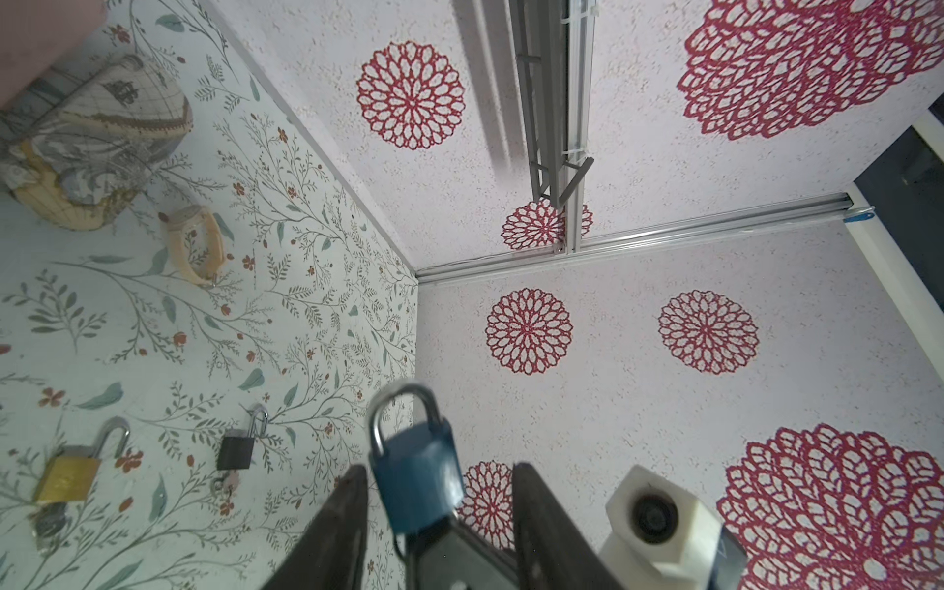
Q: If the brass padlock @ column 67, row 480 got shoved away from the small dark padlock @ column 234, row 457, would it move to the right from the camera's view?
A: no
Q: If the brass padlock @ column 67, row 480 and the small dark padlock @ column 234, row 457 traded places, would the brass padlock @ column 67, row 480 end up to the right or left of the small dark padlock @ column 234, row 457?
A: right
